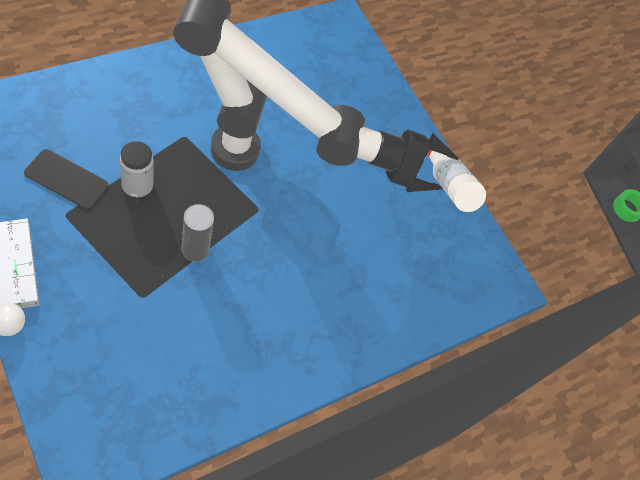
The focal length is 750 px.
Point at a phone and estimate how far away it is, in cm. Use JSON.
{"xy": [66, 178], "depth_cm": 145.2}
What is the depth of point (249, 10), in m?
2.751
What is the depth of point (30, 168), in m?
1.447
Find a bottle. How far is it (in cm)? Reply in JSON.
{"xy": [457, 182], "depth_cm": 137.8}
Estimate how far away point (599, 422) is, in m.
2.257
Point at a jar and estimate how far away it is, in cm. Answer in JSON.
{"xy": [136, 169], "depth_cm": 138.3}
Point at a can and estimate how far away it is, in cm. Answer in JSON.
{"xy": [197, 232], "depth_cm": 132.6}
